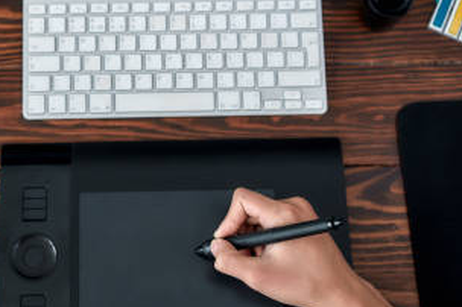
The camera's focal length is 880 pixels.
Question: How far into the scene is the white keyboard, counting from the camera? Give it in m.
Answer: roughly 0.838 m

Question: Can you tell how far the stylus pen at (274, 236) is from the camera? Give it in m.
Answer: roughly 0.728 m

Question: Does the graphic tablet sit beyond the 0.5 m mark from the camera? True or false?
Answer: true

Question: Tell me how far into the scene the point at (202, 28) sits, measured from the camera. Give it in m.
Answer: roughly 0.844 m

